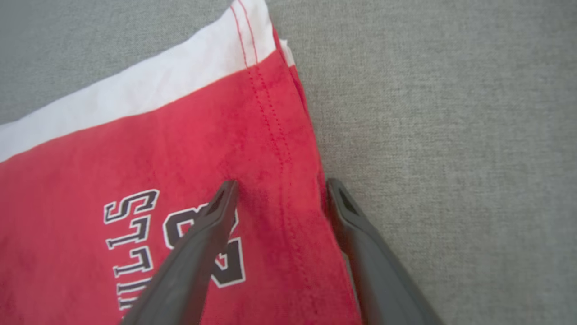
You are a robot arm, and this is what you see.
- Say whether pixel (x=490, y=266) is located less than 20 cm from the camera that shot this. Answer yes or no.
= yes
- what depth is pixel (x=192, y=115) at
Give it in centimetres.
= 11.8
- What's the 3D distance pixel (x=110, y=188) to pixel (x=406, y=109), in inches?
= 6.2
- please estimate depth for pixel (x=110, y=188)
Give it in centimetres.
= 11.7
